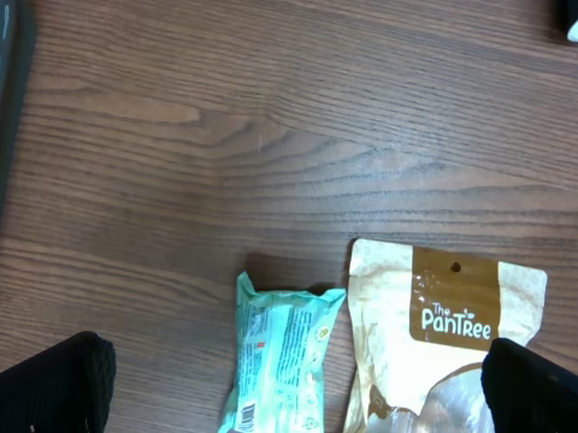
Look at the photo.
Q: In a horizontally flipped print of this photo, which half, left or right, should you tell a friend to check for the label @ (455, 282)?
A: left
Q: Turning the photo 90 degrees so its right edge becomes the bottom, would the label @ (455, 282) be below or above the gripper?
A: below
Q: To line the teal packet @ (284, 319) up horizontally with the tan PanTree pouch @ (436, 301) in the image, which way should it not slide, right or left?
A: left
Q: The tan PanTree pouch @ (436, 301) never gets reached by a sideways scan starting at the image centre if the scan goes which way, right or left?
A: left
